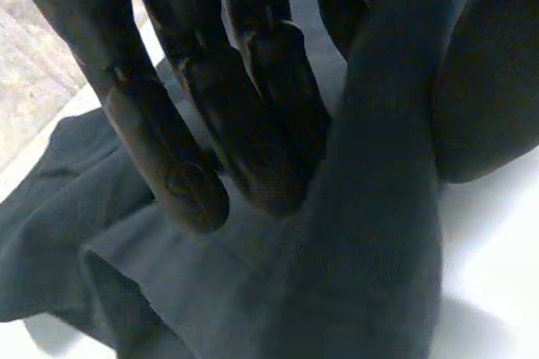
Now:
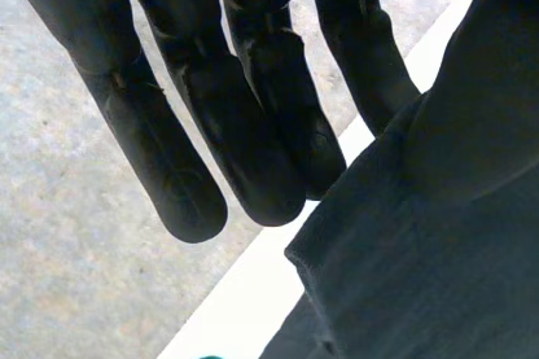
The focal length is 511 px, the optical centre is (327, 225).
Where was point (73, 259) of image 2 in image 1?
out of view
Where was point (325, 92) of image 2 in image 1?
out of view
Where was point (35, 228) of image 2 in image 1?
out of view
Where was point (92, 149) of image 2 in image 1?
out of view
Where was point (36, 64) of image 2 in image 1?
out of view
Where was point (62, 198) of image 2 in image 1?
out of view
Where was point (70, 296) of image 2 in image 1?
out of view
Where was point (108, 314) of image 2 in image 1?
out of view
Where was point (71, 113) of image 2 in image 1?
out of view
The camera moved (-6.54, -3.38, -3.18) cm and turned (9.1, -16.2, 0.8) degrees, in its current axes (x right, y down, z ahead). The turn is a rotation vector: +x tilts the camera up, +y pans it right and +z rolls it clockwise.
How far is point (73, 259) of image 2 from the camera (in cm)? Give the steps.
In image 1: out of view, so can't triangulate
Depth: about 67.3 cm
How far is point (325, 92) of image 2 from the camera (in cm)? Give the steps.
In image 1: out of view, so can't triangulate
Depth: about 81.8 cm
